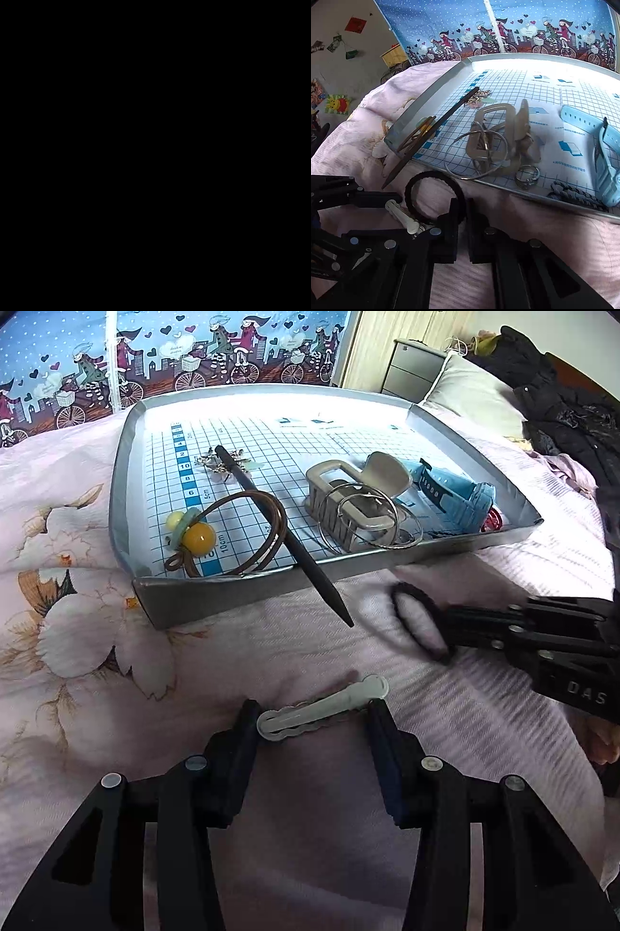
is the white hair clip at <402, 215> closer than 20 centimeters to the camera Yes
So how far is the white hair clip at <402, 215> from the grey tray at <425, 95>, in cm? 17.2 centimeters
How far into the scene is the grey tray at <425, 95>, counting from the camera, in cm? 20.5 centimeters
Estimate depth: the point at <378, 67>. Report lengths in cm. 165.7 centimeters
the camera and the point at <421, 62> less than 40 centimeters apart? No
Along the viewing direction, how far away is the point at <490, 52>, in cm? 72.7 centimeters
